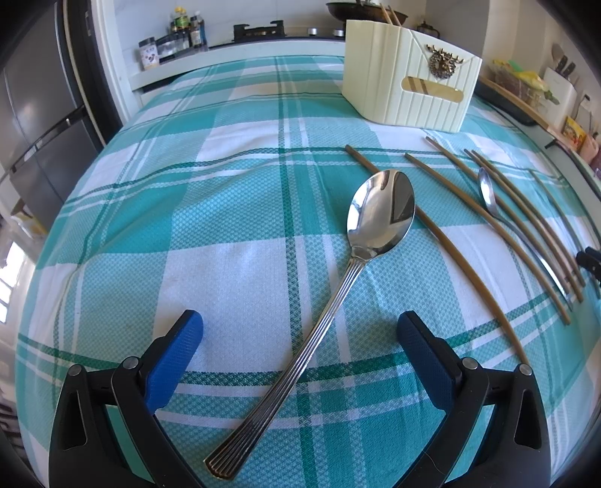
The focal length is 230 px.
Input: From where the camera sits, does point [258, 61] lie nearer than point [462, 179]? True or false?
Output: false
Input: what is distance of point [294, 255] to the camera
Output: 13.3 cm
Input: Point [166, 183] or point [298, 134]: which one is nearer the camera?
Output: point [166, 183]
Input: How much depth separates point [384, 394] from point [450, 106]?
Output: 11.6 cm
